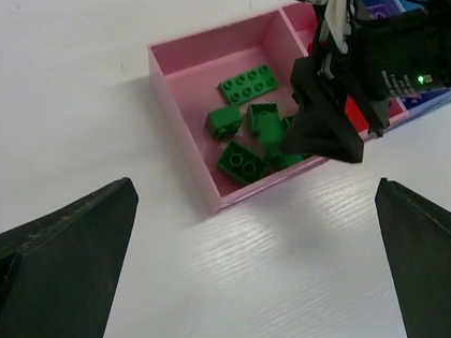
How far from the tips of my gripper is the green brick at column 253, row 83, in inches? I'd put it at 13.4 in.
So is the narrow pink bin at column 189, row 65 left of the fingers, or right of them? Hmm, left.
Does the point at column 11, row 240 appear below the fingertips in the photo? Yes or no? Yes.
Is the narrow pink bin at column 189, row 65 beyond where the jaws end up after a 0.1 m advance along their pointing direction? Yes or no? Yes.
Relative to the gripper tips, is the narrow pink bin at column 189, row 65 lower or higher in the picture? The narrow pink bin at column 189, row 65 is higher in the picture.
